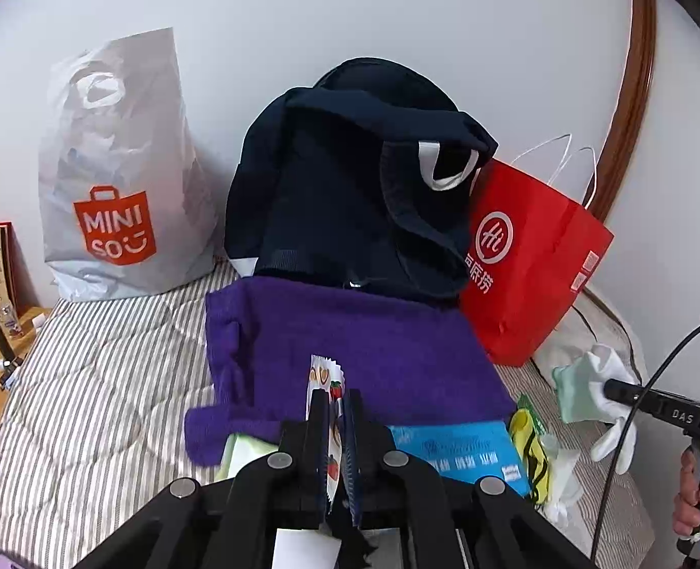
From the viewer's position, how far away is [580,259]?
35.1 centimetres

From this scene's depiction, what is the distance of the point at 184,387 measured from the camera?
26.3cm

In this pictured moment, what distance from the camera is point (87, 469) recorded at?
15.4 cm

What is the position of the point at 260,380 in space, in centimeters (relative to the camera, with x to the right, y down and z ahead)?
(-8.9, 9.5, 29.1)

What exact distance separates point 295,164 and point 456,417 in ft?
1.285

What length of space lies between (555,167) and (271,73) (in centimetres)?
59.9

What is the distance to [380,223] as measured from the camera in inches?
18.77

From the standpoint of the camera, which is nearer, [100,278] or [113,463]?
[113,463]

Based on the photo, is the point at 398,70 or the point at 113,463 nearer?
the point at 113,463

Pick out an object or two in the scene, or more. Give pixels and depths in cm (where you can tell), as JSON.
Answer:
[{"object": "grey MINISO bag", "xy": [121, 180], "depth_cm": 21.8}, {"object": "white fruit-print packet", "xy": [322, 379]}, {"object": "yellow pouch", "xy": [527, 434], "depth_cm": 26.4}, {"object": "green wipes pack", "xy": [243, 449], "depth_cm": 20.4}, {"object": "striped bedspread", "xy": [85, 398], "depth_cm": 20.5}, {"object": "navy bag", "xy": [354, 195], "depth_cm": 44.6}]

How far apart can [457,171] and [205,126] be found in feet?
1.199

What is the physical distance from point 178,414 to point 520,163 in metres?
0.696

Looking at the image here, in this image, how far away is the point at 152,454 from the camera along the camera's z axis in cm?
19.5

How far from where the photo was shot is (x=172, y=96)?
21.0 cm

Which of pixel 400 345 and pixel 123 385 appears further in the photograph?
pixel 400 345

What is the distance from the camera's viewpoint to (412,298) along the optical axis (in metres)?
0.443

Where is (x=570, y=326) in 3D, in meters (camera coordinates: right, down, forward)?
(0.389, 0.061, 0.444)

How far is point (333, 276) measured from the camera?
1.385ft
